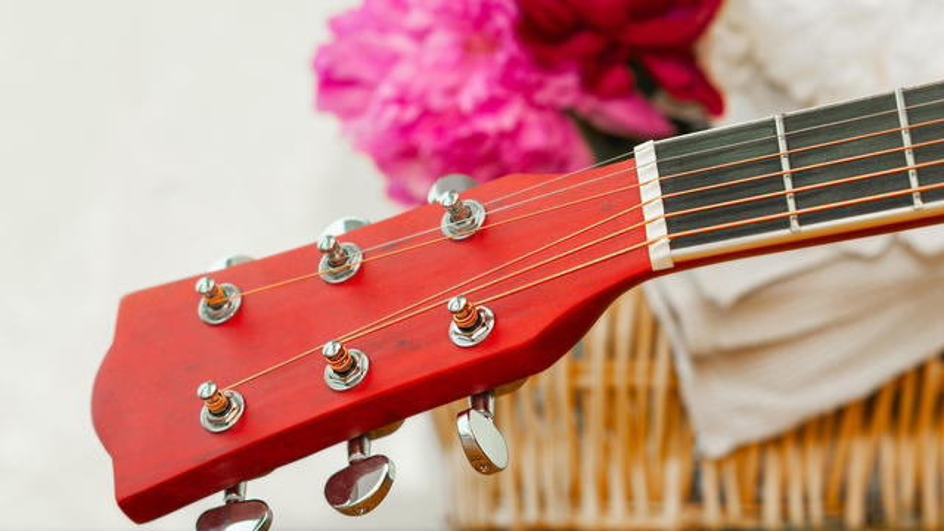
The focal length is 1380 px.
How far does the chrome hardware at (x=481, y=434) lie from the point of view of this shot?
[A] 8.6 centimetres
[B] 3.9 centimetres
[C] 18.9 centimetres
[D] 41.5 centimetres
[D] 41.5 centimetres
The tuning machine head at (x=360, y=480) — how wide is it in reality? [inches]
0.6 inches
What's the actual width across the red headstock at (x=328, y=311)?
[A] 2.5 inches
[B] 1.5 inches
[A] 2.5 inches
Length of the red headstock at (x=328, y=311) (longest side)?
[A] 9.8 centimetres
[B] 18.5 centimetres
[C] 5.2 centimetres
[B] 18.5 centimetres
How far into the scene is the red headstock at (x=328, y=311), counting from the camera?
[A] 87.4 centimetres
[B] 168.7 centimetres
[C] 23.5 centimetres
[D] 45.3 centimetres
[D] 45.3 centimetres
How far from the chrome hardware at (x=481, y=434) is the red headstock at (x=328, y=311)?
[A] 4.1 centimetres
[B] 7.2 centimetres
[B] 7.2 centimetres
